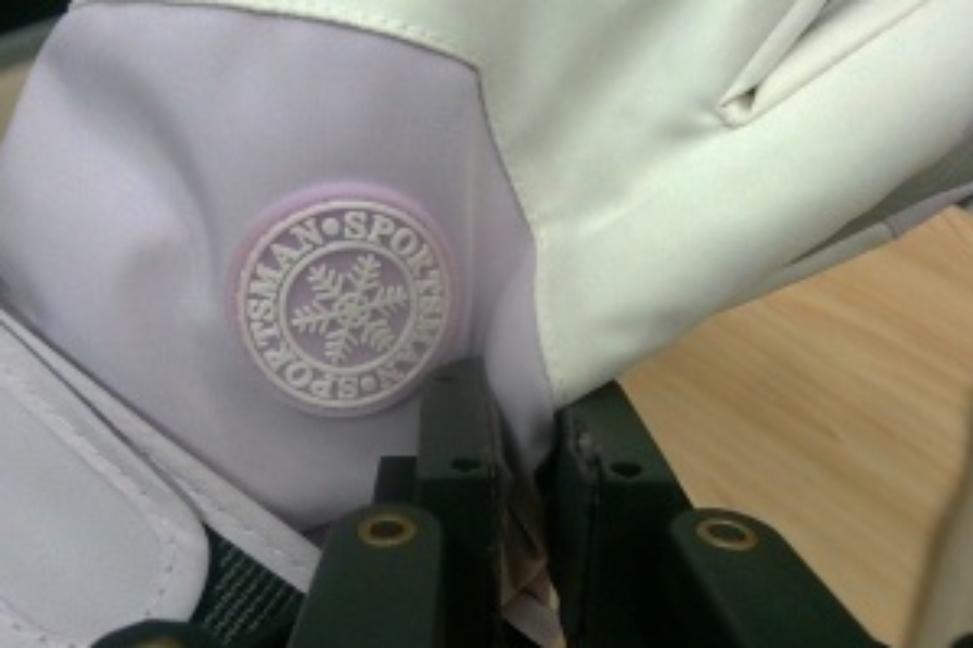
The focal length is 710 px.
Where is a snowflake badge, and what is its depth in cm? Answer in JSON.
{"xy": [343, 288], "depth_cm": 8.7}
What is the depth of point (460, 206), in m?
0.090
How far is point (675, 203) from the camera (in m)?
0.088
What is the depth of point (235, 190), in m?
0.084
